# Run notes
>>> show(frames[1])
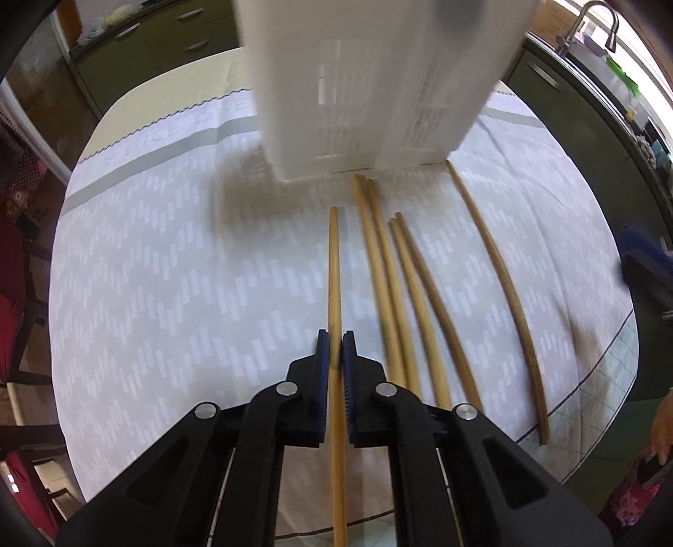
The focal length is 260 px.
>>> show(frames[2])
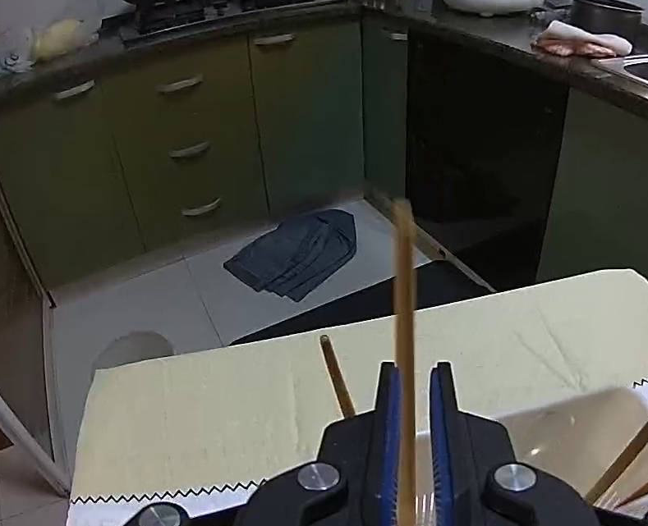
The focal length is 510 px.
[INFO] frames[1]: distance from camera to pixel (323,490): 10.4 centimeters.
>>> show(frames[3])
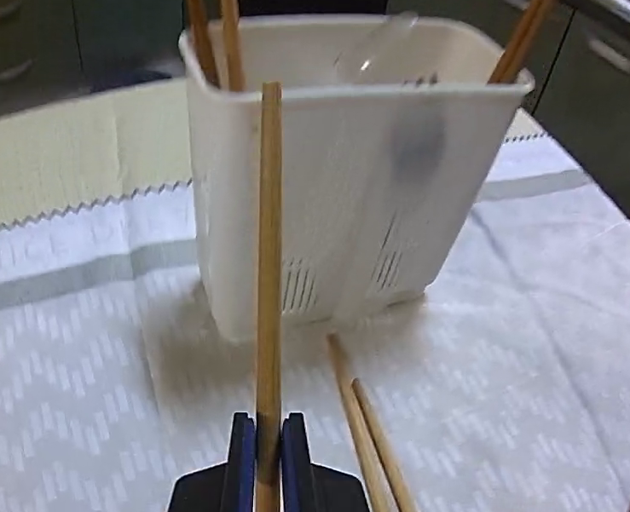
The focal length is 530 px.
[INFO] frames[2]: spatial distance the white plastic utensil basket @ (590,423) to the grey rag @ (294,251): 161.8 centimeters.
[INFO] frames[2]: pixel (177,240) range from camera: 175.5 centimeters.
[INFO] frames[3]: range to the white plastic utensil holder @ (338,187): 21.6 centimeters.
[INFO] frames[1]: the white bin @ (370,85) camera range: 9.5 centimeters.
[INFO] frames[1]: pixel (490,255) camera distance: 15.3 centimeters.
